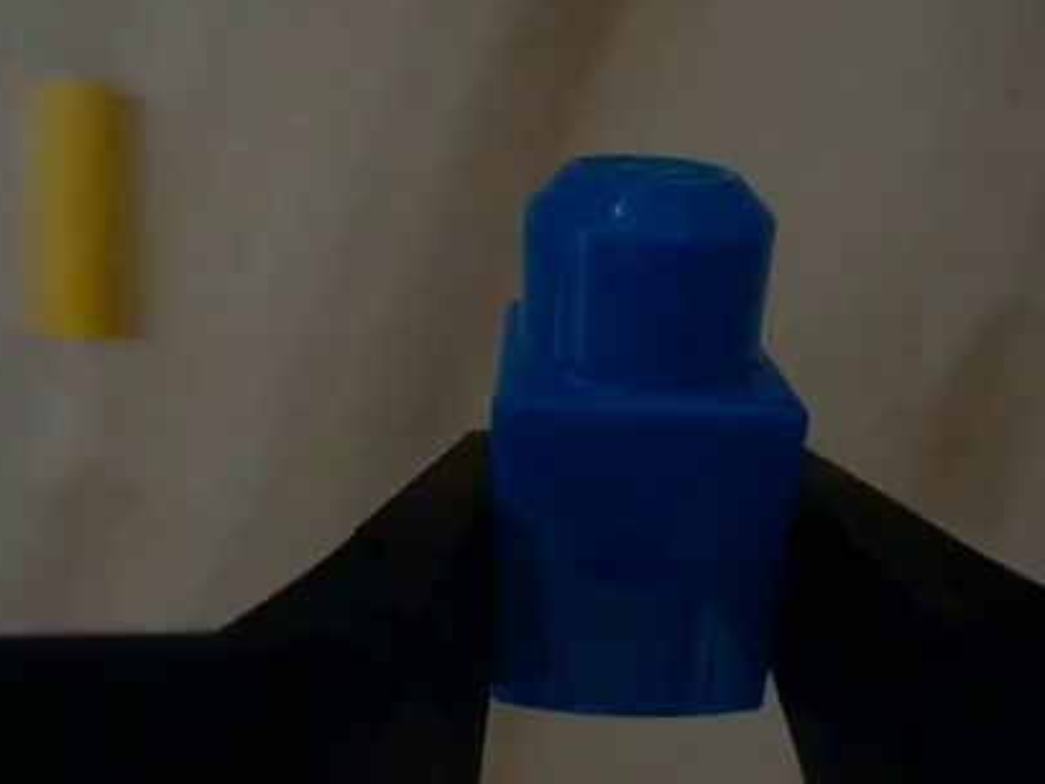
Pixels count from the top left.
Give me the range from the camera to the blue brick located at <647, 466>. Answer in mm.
82 mm
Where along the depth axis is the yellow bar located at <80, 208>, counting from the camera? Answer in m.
0.241 m
